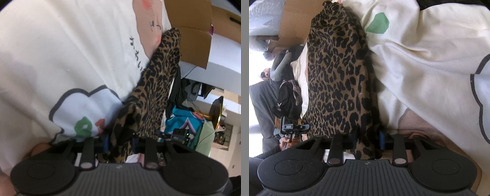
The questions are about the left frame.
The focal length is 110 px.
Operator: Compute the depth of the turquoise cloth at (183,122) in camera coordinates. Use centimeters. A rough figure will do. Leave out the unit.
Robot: 64
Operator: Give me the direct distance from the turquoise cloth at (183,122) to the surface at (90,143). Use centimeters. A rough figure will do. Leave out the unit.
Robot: 72
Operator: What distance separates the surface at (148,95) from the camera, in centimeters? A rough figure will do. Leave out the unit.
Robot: 19
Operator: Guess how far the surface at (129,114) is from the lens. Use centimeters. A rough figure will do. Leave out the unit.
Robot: 13
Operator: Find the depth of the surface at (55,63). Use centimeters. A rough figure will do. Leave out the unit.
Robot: 6
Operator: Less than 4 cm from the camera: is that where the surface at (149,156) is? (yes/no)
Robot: No.
